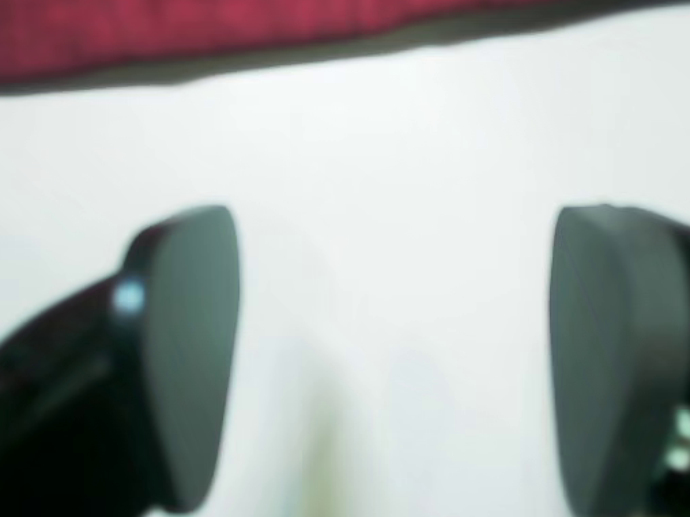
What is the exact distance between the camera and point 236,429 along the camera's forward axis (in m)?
0.158

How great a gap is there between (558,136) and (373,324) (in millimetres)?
54

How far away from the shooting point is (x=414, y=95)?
0.499 ft

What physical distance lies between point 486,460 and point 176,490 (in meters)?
0.083

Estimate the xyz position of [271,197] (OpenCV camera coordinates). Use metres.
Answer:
(-0.015, -0.012, 0.156)

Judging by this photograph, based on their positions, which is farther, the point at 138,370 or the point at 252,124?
the point at 252,124

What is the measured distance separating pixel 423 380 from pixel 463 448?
17 mm

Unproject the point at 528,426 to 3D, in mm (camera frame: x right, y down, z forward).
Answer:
(39, 36, 152)

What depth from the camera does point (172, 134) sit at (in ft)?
0.516

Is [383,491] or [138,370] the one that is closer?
[138,370]

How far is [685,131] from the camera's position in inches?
5.78

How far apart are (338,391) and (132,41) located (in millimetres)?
82

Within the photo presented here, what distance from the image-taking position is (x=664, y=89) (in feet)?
0.482

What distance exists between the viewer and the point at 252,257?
157 mm

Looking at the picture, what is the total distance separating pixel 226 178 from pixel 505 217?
5.8cm

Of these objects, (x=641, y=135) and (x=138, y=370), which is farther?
(x=641, y=135)

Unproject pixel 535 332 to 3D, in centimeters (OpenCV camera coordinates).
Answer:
(4.0, 1.6, 15.1)

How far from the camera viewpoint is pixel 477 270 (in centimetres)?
15.2

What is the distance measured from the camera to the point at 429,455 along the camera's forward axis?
15.4 cm

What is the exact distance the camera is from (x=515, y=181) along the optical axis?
5.93 inches

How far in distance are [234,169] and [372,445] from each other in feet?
0.212
